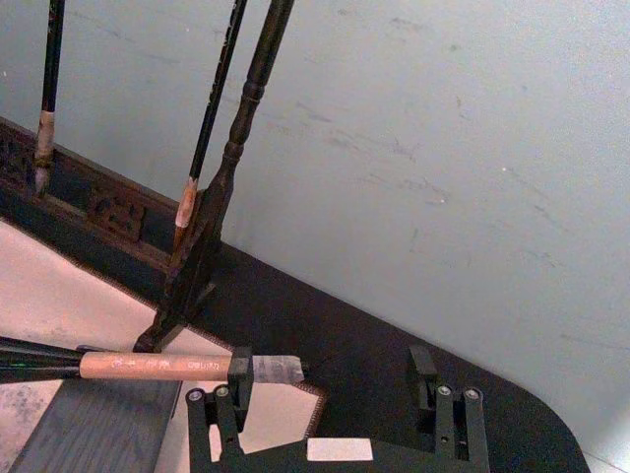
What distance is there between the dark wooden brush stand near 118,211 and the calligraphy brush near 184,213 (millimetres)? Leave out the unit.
69
